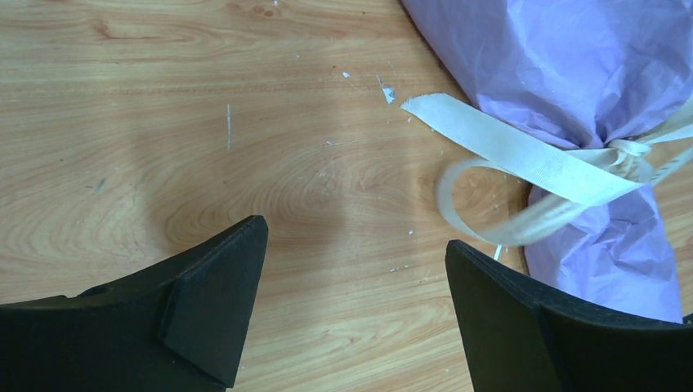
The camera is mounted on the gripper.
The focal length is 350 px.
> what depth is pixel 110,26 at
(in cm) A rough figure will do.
16 centimetres
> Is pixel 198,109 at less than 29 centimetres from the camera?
yep
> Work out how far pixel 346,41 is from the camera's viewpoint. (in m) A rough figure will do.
0.20 metres
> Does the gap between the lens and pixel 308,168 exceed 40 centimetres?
nope
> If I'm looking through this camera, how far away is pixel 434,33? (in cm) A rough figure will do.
20 centimetres
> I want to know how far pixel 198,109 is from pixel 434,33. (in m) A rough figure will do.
0.14 metres
